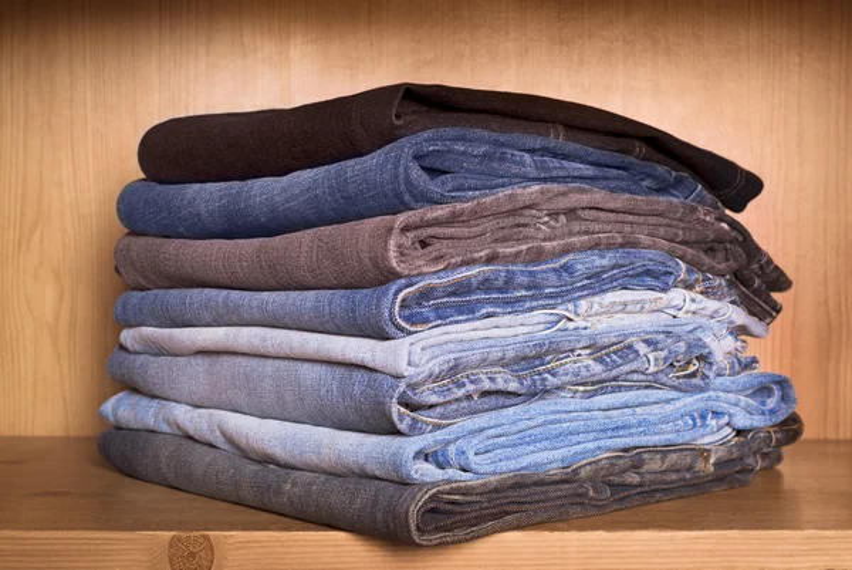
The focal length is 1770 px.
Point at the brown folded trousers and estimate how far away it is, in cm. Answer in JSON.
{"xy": [456, 242], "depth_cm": 99.5}
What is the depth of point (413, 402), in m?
0.97
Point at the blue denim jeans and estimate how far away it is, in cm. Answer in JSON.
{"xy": [482, 437], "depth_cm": 98.9}
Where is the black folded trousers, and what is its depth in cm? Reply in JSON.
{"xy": [450, 499], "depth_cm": 96.4}
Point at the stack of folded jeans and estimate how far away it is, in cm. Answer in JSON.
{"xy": [440, 317], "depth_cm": 98.3}
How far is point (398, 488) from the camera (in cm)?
96.1
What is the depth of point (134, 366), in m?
1.22
